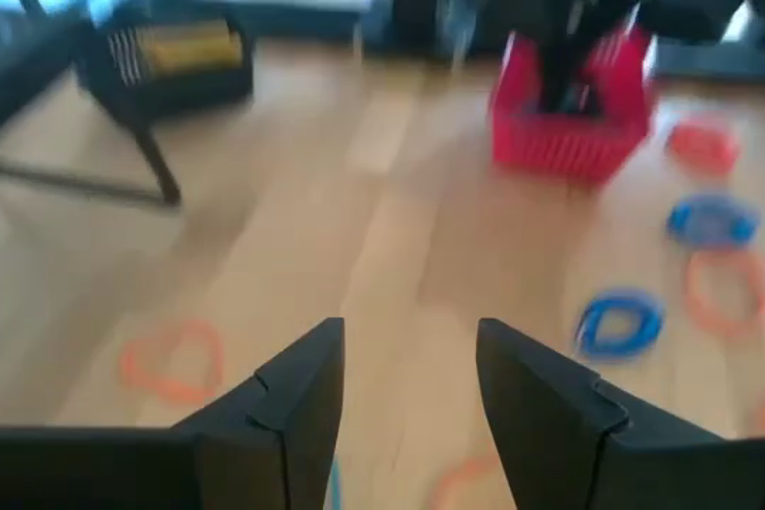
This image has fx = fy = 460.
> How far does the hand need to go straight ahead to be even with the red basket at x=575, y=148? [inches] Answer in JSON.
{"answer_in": 9.6}
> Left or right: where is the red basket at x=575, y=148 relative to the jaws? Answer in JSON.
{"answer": "right"}
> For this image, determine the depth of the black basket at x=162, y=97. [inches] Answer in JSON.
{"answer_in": 16.1}
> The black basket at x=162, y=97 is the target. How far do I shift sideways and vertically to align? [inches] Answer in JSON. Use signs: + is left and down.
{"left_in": 7.7, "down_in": -2.1}
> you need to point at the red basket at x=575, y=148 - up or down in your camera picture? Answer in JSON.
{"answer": "up"}
